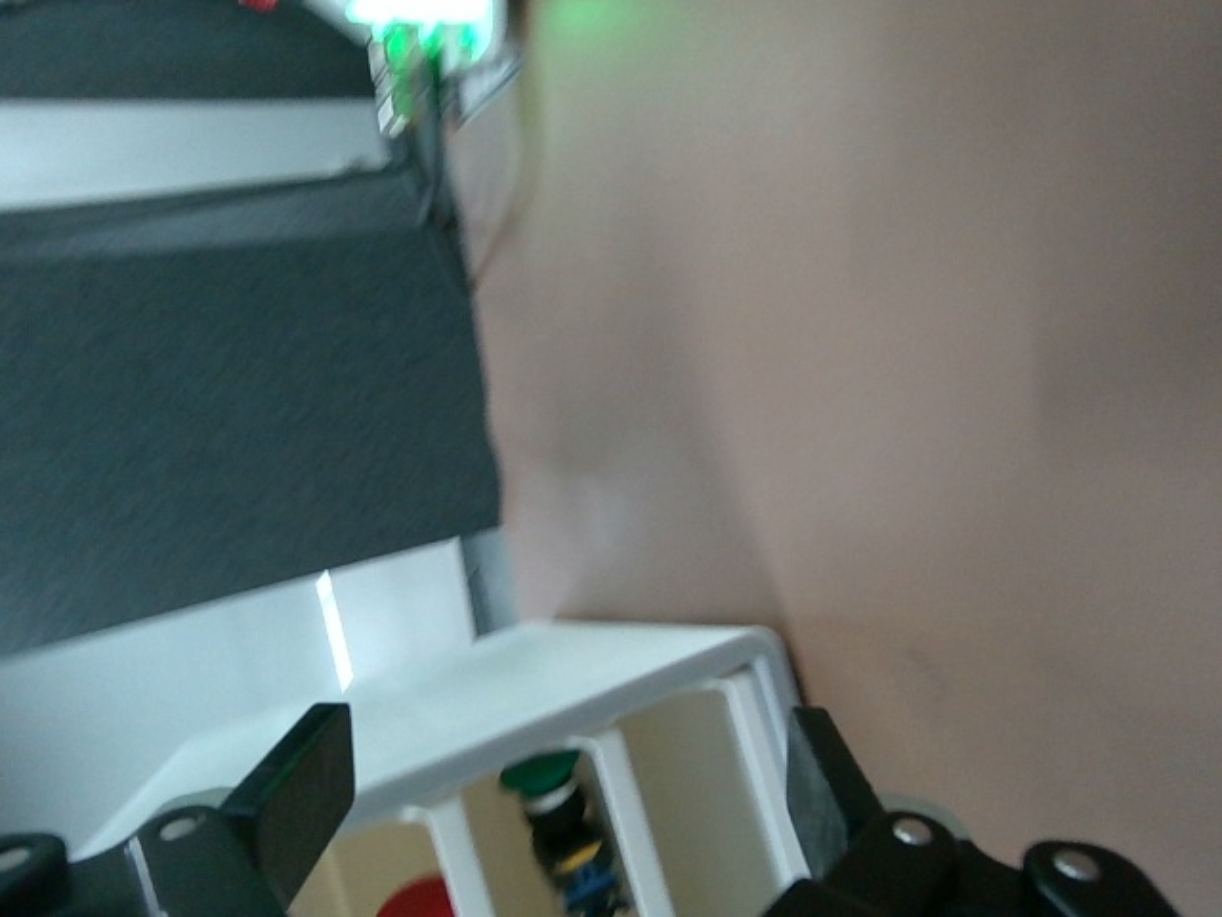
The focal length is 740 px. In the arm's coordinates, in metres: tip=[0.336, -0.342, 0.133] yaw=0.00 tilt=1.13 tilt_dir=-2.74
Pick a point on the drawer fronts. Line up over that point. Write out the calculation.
Drawer fronts: pixel (575, 717)
Going straight down, the gripper lands at: (993, 573)
Error right in the picture ≈ -0.085 m
Error up in the picture ≈ -0.081 m
Picture right, in the arm's axes = (cos(yaw), sin(yaw)) = (cos(0.00), sin(0.00)) = (1.000, 0.000)
Picture up, in the arm's axes = (-sin(yaw), cos(yaw)) = (0.000, 1.000)
Move = error right * picture right + error up * picture up = -0.085 * (1.000, 0.000) + (-0.081) * (0.000, 1.000) = (-0.085, -0.081) m
New position = tip + move = (0.336, -0.342) + (-0.085, -0.081) = (0.251, -0.423) m
Distance to move = sqrt((-0.085)^2 + (-0.081)^2) = 0.117 m
Already lined up (within 0.02 m)? 0.117 >= 0.02, so no
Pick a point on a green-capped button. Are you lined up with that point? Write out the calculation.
Green-capped button: pixel (539, 776)
Going straight down, the gripper lands at: (993, 573)
Error right in the picture ≈ -0.114 m
Error up in the picture ≈ -0.137 m
Picture right, in the arm's axes = (cos(yaw), sin(yaw)) = (cos(0.00), sin(0.00)) = (1.000, 0.000)
Picture up, in the arm's axes = (-sin(yaw), cos(yaw)) = (0.000, 1.000)
Move = error right * picture right + error up * picture up = -0.114 * (1.000, 0.000) + (-0.137) * (0.000, 1.000) = (-0.114, -0.137) m
New position = tip + move = (0.336, -0.342) + (-0.114, -0.137) = (0.222, -0.479) m
Distance to move = sqrt((-0.114)^2 + (-0.137)^2) = 0.178 m
Lined up (within 0.02 m)? 0.178 >= 0.02, so no
